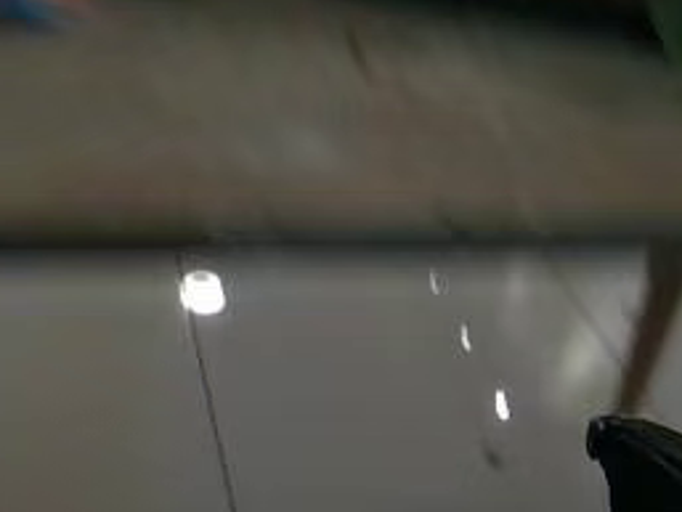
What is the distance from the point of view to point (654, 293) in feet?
4.016

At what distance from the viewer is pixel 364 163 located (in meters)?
0.359

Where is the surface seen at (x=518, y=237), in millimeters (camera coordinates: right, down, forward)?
(52, -5, 333)

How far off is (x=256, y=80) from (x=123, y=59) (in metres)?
0.050

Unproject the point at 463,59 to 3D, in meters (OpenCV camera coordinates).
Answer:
(0.046, -0.075, 0.430)

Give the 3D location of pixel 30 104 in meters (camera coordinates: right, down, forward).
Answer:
(-0.106, -0.052, 0.365)

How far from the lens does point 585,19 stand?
44.4 centimetres

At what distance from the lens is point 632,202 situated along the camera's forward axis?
14.08 inches

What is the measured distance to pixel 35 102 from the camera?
367 mm

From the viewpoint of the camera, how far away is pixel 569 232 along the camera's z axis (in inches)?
13.40

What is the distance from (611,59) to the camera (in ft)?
1.449

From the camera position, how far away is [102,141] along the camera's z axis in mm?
351

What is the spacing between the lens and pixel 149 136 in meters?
0.358
